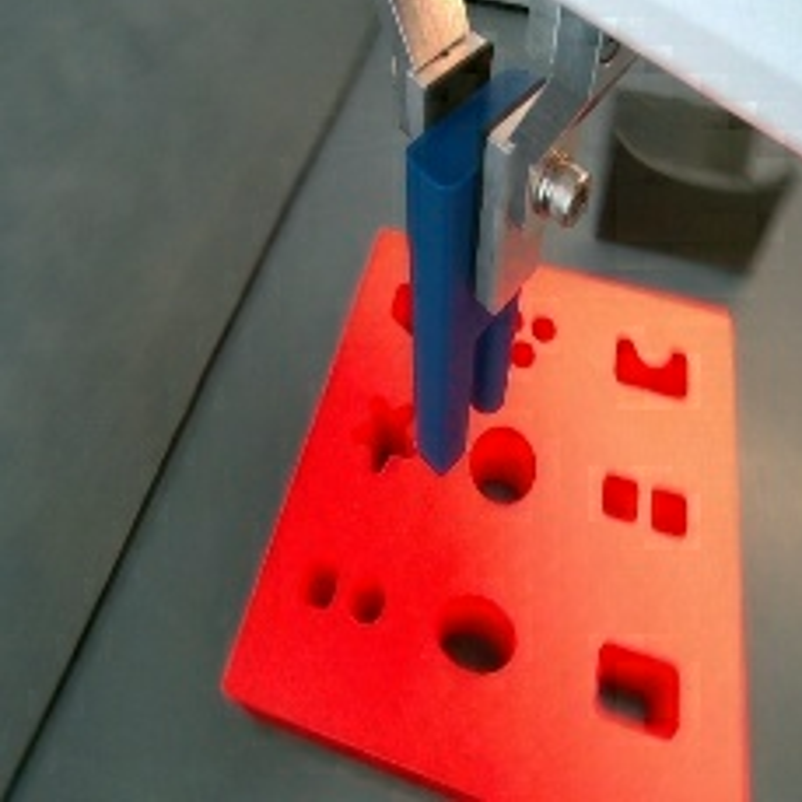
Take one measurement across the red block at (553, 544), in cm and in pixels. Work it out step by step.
Real size ≈ 22.7 cm
Edge pixels: (293, 486), (740, 586)
Size in pixels = √((740 − 293)² + (586 − 486)²) = 458 px
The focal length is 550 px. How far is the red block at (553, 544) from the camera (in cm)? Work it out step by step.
Distance from the camera = focal length × real size ÷ size in pixels = 550 × 22.7 ÷ 458 = 27.3 cm
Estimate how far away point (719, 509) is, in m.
0.280
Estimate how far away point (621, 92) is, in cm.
45.4
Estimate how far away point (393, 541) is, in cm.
27.7
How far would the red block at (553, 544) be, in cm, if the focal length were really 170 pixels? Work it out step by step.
Distance from the camera = focal length × real size ÷ size in pixels = 170 × 22.7 ÷ 458 = 8.4 cm
